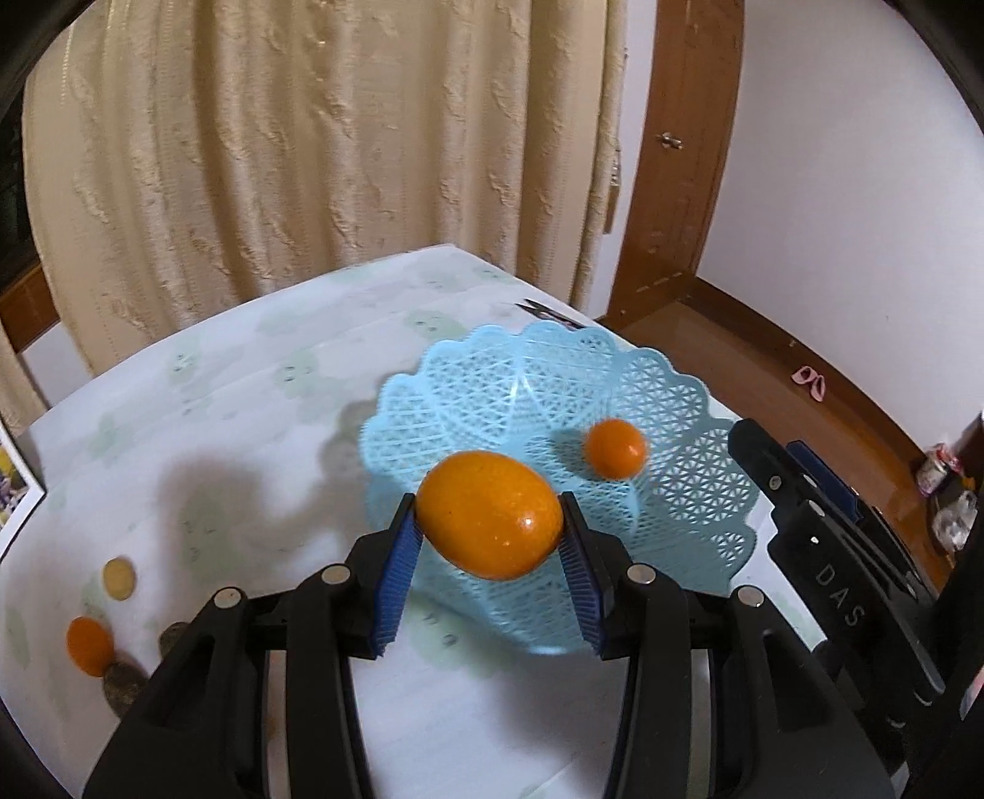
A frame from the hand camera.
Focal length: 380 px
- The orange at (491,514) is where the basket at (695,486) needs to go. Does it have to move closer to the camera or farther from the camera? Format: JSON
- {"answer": "closer"}
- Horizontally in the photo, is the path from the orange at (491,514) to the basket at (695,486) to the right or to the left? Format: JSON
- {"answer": "right"}
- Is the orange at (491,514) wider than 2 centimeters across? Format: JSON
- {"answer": true}
